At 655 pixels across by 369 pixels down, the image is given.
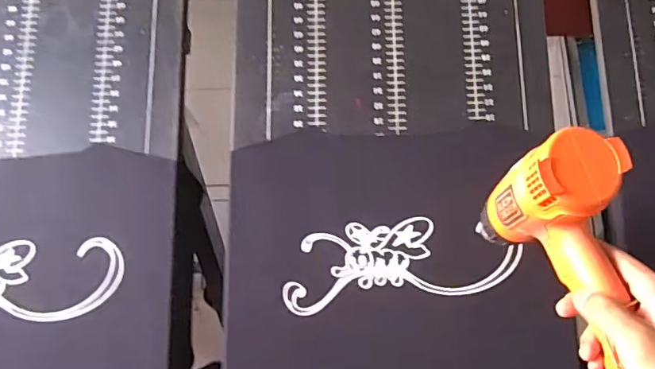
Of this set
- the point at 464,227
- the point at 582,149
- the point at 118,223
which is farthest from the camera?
the point at 118,223

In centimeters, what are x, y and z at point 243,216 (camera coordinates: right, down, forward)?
(-9.5, 3.9, 60.7)

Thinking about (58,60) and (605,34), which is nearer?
(605,34)

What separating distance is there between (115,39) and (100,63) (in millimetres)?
37

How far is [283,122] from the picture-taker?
63.7cm

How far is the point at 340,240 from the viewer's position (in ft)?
1.943

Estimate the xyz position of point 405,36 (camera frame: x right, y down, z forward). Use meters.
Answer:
(0.104, -0.191, 0.643)

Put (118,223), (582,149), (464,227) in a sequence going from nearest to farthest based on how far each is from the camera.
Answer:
(582,149) < (464,227) < (118,223)

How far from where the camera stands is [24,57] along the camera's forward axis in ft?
2.306

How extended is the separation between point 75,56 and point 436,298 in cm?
54.3

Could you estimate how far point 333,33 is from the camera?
65.6cm

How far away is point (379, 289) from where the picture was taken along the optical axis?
0.573m

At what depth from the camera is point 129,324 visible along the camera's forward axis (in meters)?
0.597

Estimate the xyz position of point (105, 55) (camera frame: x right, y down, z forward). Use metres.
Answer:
(-0.275, -0.163, 0.689)

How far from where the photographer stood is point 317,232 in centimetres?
60.0

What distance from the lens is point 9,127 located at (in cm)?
68.5

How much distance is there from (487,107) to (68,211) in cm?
52.2

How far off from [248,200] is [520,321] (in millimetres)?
347

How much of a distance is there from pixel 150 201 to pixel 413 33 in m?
0.386

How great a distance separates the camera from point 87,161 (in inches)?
25.64

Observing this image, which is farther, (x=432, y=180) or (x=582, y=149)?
(x=432, y=180)

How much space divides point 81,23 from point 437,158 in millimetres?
491

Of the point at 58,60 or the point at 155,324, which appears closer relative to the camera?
the point at 155,324
